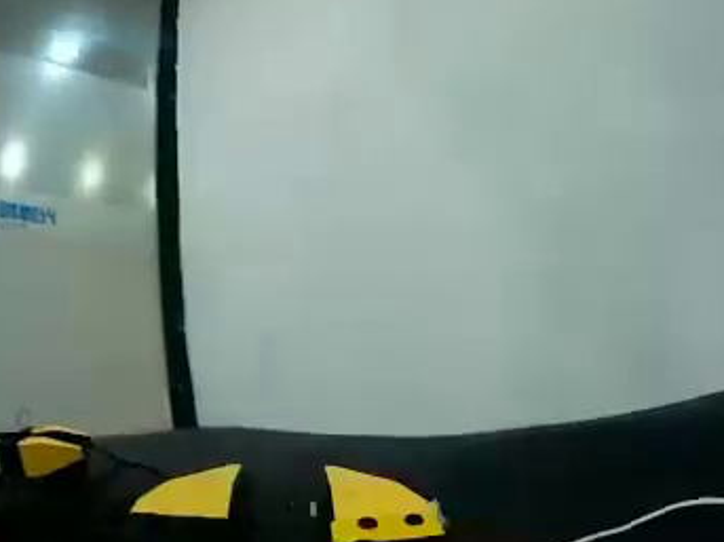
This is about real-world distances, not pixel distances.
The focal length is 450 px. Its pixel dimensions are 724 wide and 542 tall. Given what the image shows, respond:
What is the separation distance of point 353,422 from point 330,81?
630 mm

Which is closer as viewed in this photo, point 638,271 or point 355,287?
point 638,271

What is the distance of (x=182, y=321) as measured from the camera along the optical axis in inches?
42.38

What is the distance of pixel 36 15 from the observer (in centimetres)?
86.9

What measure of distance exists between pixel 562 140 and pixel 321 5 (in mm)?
581

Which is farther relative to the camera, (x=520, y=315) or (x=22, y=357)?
(x=22, y=357)

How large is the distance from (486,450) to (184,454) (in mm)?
460

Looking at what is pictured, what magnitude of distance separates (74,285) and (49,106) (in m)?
0.494

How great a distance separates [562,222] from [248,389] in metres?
0.708

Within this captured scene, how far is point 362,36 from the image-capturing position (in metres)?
0.747

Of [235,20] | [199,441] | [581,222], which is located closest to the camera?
[581,222]

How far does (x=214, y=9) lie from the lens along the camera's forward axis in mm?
1075

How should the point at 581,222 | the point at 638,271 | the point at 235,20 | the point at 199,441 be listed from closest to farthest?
the point at 638,271 < the point at 581,222 < the point at 199,441 < the point at 235,20

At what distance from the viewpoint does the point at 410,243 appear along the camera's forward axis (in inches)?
27.12

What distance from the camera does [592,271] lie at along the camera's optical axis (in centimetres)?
51.4

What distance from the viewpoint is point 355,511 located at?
88mm

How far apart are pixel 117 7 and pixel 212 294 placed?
1.011m

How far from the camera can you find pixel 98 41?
40.58 inches

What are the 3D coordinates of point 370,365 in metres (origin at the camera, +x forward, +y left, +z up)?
(0.729, -0.016, -0.157)

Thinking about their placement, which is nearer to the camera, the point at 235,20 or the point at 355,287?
the point at 355,287

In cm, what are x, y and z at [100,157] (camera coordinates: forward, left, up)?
(99.8, 68.1, 30.4)

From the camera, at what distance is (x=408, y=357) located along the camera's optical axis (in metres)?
0.683

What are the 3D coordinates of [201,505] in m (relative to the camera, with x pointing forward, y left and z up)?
(0.081, 0.032, -0.050)
